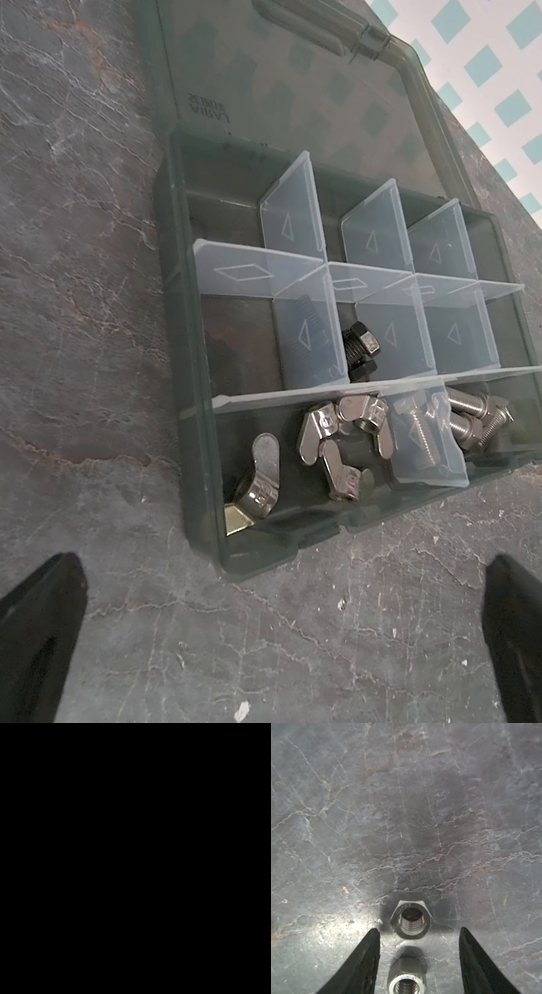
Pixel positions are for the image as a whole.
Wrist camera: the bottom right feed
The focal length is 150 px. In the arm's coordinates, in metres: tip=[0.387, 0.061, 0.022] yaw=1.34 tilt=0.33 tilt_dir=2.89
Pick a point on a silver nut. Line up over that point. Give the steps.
Silver nut: pixel (407, 978)
Where the gripper would land: (417, 930)
Offset right in the image ≈ -0.007 m
Offset up in the image ≈ -0.036 m
Image right, in the arm's axes = (cos(yaw), sin(yaw)) = (cos(1.34), sin(1.34)) = (0.229, 0.973)
Image up, in the arm's axes = (-sin(yaw), cos(yaw)) = (-0.973, 0.229)
Move = offset right × image right + offset up × image up = -0.007 × (0.229, 0.973) + (-0.036) × (-0.973, 0.229) = (0.033, -0.015) m
Goal = tip + move = (0.387, 0.061) + (0.033, -0.015) = (0.420, 0.046) m
Length of the move = √(0.033² + (-0.015)²) = 0.036 m
Already lined up (within 0.02 m)? 0.036 ≥ 0.02, so no
